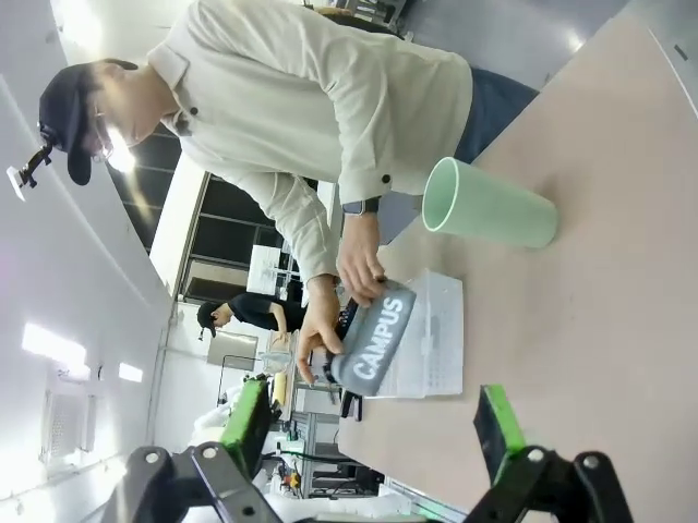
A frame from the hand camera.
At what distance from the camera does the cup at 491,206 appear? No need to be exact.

0.4 m

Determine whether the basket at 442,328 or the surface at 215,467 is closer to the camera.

The surface at 215,467

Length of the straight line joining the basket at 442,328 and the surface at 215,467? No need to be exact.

0.6 m

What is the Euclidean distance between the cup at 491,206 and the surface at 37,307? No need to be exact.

2.9 m

